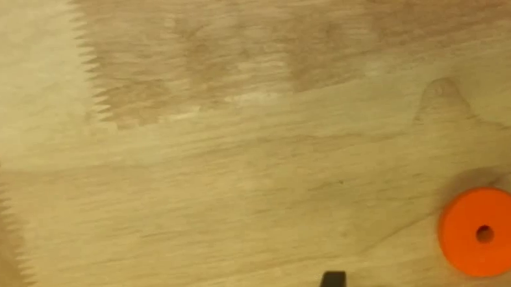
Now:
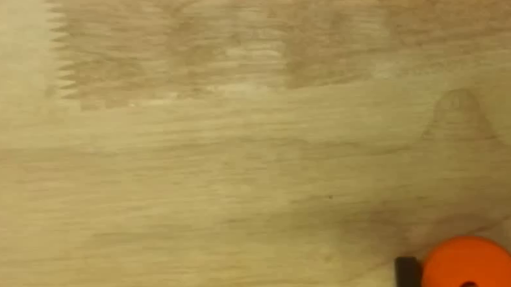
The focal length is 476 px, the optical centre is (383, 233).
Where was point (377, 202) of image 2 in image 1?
[381, 182]
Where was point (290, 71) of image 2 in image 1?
[295, 78]
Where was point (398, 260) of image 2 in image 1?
moved
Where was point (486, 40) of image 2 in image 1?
[459, 34]
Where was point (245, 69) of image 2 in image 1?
[256, 80]
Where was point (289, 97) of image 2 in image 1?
[297, 100]
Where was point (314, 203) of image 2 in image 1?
[328, 189]
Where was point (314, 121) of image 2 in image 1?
[320, 118]
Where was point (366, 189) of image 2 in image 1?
[370, 172]
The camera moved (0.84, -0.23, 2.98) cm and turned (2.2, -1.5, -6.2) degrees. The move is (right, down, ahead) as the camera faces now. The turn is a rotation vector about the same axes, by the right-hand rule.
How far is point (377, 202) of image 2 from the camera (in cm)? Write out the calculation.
Match in image 1: (381, 182)
Lens distortion: small
With the camera's turn undone = (381, 182) rotated by (-2.2, 1.5, 6.2) degrees = (398, 201)
Parallax in x = 398 - 377 = 21 px
Pixels from centre = 398 - 383 = 15 px
Depth = (focal length * move right - pixels from centre * move ahead) / parallax = (476 * 0.84 - 15 * 2.98) / 21 = (399.84 - 44.7) / 21 = 355.14 / 21 = 16.9 cm
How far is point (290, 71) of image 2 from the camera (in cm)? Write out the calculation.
Match in image 1: (295, 78)
Lens distortion: small
With the camera's turn undone = (295, 78) rotated by (-2.2, 1.5, 6.2) degrees = (325, 91)
Parallax in x = 325 - 290 = 35 px
Pixels from centre = 325 - 383 = -58 px
Depth = (focal length * move right - pixels from centre * move ahead) / parallax = (476 * 0.84 - (-58) * 2.98) / 35 = (399.84 - (-172.84)) / 35 = 572.68 / 35 = 16.4 cm
